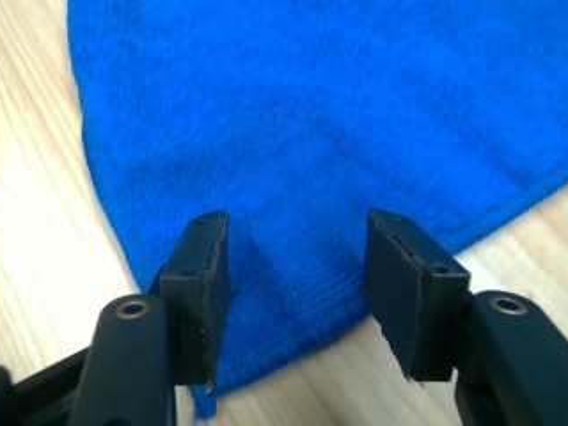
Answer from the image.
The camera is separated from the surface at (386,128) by 13.3 cm.
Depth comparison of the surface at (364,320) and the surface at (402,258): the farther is the surface at (364,320).
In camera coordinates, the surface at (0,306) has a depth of 10.6 cm.
